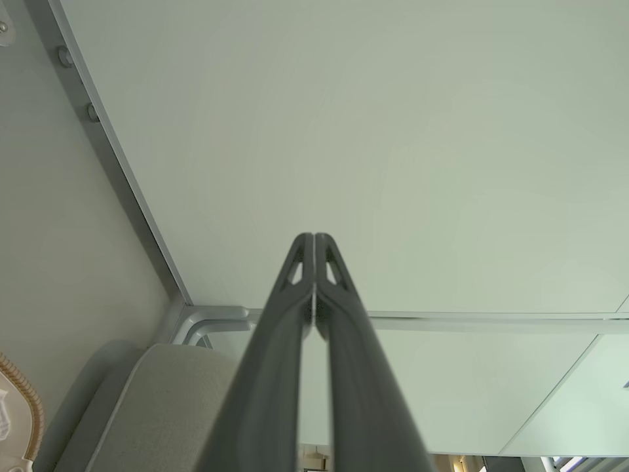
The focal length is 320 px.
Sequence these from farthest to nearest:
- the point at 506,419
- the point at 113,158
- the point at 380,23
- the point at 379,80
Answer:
the point at 506,419, the point at 113,158, the point at 379,80, the point at 380,23

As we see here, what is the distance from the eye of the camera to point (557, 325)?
870 millimetres

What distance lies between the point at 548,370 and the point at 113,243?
132.3cm

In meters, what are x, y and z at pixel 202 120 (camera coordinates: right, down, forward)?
(-0.203, -0.212, 0.567)

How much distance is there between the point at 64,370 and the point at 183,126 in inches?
20.04

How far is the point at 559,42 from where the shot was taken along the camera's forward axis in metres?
0.447

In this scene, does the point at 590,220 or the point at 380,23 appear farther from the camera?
the point at 590,220

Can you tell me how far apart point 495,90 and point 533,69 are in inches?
2.27

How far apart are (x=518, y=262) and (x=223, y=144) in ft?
2.286

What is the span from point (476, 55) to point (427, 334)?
743 mm

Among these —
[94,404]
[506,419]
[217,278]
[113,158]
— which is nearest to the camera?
[94,404]

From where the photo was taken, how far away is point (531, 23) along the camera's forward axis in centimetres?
43.6

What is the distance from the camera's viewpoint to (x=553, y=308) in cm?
83.7

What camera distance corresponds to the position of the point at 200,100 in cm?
54.3

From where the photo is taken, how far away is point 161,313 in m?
0.911

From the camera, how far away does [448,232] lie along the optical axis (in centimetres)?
69.7

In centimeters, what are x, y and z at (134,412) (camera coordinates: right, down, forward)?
(-31.6, 31.1, 55.2)

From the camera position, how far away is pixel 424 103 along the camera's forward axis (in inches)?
20.56

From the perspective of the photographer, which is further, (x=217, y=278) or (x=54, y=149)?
(x=217, y=278)

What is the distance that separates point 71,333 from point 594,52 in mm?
1000

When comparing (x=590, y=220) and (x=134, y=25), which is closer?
(x=134, y=25)

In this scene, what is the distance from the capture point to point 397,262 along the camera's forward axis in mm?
768

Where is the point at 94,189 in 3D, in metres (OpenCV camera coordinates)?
(-0.464, -0.098, 0.648)
